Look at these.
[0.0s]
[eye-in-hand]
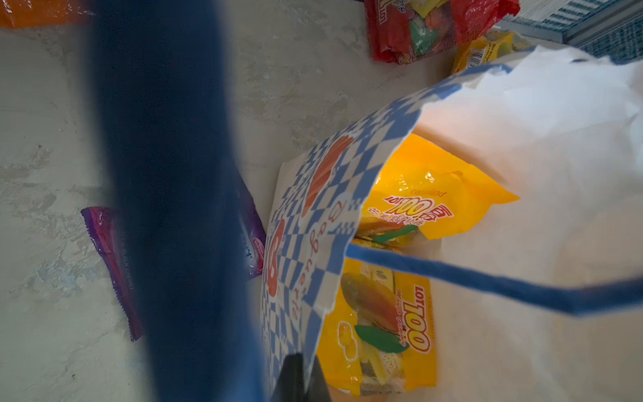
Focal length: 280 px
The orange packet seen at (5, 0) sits 25.8 cm from the camera.
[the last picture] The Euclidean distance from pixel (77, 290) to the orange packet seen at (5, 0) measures 28.4 cm.
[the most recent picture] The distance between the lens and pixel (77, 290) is 26.8 cm.
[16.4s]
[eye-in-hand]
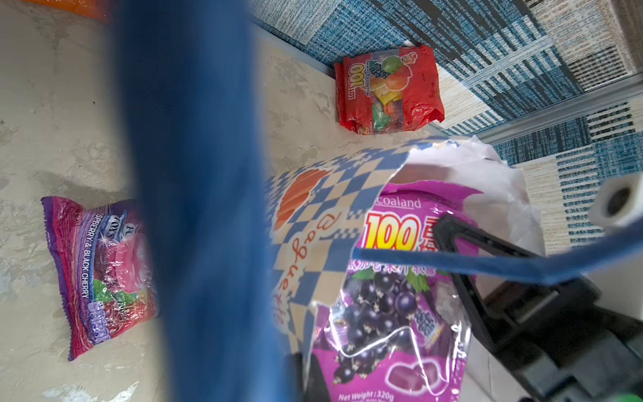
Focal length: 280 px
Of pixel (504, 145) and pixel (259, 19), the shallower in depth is pixel (259, 19).
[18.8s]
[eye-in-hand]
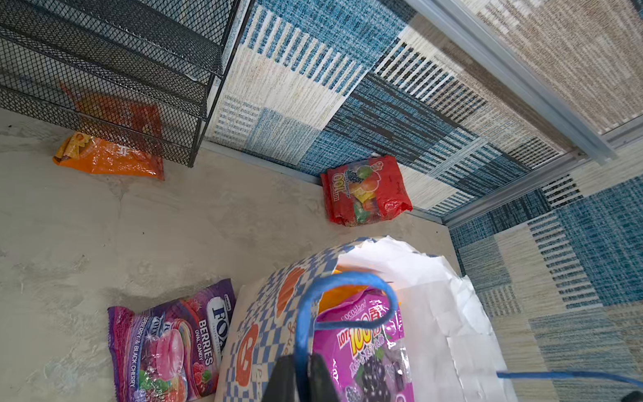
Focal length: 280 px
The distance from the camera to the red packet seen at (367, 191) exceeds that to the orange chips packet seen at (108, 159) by 20.2 cm.
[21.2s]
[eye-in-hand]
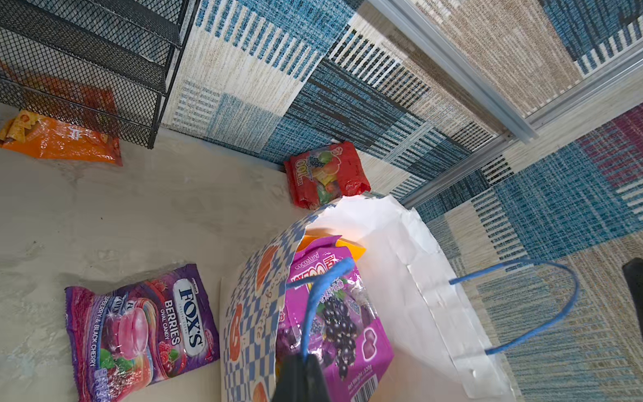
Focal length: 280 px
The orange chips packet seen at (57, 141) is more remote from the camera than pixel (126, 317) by 6.1 cm.
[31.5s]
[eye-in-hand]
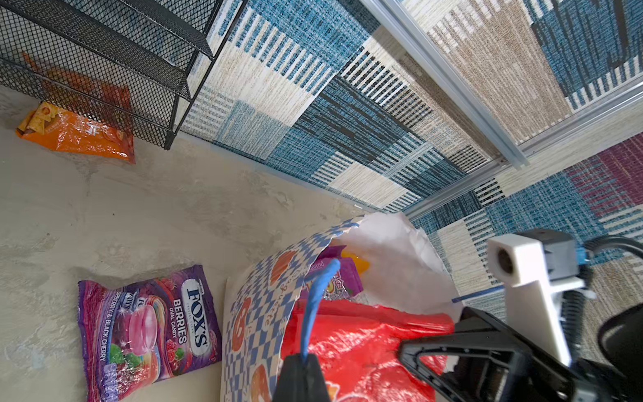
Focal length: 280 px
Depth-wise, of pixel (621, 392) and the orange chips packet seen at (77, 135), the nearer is pixel (621, 392).
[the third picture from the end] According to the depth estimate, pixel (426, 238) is 80.6 cm from the camera.
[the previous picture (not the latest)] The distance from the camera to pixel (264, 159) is 66.7 cm.
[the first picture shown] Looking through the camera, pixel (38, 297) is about 25.6 cm away.
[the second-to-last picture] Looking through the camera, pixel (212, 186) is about 52.0 cm away.
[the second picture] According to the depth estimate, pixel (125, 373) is 25.5 cm from the camera.
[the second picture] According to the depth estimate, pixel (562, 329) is 16.4 cm from the camera.
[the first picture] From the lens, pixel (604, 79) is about 12.3 cm away.
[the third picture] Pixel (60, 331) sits 29.5 cm from the camera.
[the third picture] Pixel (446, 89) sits 53.3 cm from the camera.
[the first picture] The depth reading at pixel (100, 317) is 27.3 cm.
